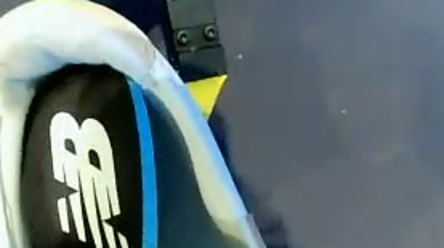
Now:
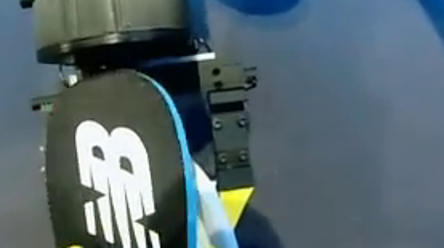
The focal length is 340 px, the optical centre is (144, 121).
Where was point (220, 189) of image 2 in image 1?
[186, 80]
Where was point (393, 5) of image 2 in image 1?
out of view
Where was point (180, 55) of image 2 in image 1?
out of view
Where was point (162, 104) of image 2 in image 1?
moved
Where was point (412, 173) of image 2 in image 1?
[397, 62]
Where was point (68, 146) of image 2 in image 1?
moved
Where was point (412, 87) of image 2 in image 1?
out of view
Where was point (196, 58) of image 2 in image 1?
out of view
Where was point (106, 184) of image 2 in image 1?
moved
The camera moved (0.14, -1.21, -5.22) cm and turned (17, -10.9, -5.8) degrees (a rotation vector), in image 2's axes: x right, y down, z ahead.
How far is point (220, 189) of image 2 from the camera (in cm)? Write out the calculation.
Match in image 1: (186, 80)
Lens distortion: small
Without the rotation = (186, 80) rotated by (-17, 10.9, 5.8) degrees = (254, 190)
Disparity in x = 254 − 220 = 34 px
Pixels from centre = 254 − 144 = 110 px
Depth = (focal length × move right − pixels from centre × move ahead) / disparity = (340 × 0.14 − 110 × (-5.22)) / 34 = (47.6 − (-574.2)) / 34 = 621.8 / 34 = 18.3 cm
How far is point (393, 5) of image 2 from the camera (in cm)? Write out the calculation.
Match in image 1: out of view, so can't triangulate
Depth ≈ 28.4 cm
